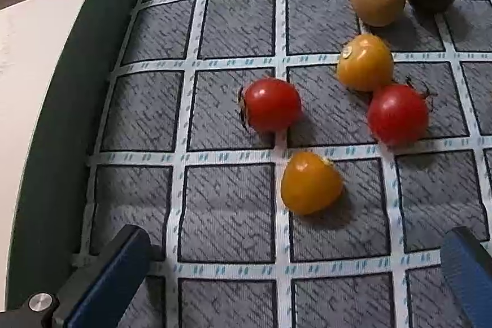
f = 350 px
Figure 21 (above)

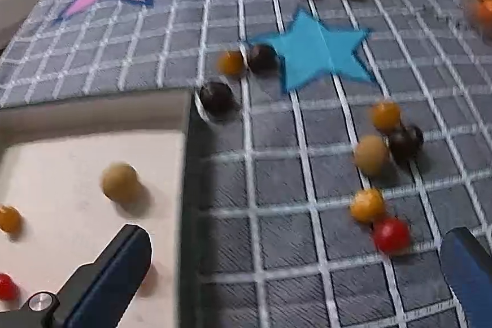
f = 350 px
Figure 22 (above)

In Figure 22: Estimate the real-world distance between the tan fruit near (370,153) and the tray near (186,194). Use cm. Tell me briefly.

The tan fruit near (370,153) and the tray near (186,194) are 12 cm apart.

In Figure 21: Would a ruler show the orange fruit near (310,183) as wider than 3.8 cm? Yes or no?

no

